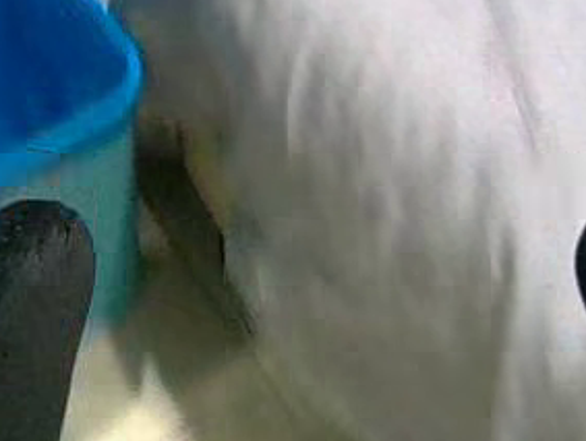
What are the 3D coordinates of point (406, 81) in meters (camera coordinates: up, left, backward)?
(0.063, -0.052, -0.380)

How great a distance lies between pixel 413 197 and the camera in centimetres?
36.2

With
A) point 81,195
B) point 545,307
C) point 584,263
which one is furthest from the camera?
point 81,195

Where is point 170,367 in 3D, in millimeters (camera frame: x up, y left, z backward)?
(-144, 120, -831)

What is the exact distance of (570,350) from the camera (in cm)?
32.7

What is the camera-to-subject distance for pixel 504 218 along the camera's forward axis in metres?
0.346

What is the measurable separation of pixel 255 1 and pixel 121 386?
0.508m

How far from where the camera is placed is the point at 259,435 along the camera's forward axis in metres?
0.803

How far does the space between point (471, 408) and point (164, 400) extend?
50.5 centimetres

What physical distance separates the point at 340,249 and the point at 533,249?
9.5 cm

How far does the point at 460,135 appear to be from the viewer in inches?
14.36

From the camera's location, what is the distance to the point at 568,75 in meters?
0.379

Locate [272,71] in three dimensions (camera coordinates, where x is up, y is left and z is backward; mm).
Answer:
(72, 10, -407)

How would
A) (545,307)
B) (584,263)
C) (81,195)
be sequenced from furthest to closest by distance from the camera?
1. (81,195)
2. (545,307)
3. (584,263)

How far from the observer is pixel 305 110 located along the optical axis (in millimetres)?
395

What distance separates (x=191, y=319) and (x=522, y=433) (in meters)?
0.551

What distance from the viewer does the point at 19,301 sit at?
0.258 feet

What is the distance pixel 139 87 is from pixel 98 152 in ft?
0.172

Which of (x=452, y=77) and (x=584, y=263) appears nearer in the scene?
(x=584, y=263)

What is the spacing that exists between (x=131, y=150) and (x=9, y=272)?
1.757ft

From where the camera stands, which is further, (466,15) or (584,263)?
(466,15)

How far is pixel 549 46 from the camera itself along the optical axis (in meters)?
0.388
